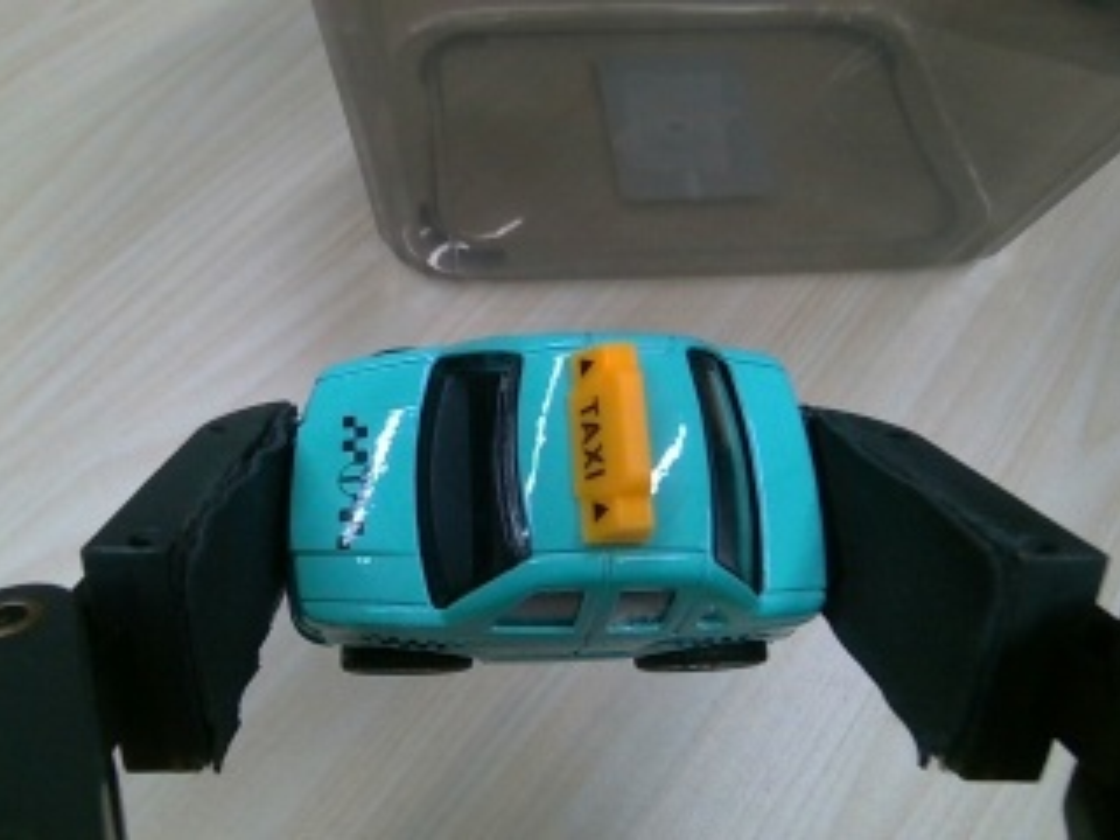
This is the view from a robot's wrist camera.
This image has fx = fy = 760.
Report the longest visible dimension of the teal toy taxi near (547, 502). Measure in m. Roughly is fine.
0.06 metres
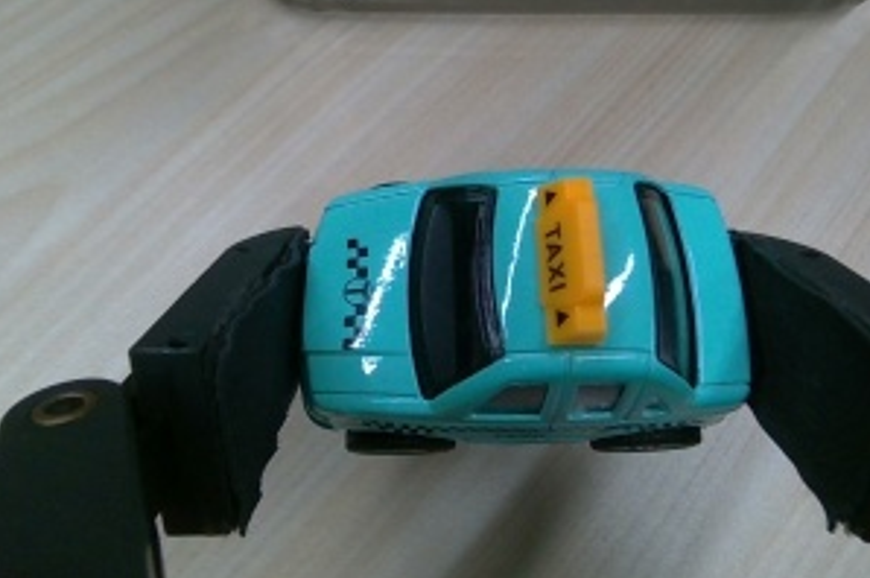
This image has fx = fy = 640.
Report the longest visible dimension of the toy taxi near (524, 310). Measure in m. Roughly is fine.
0.06 metres
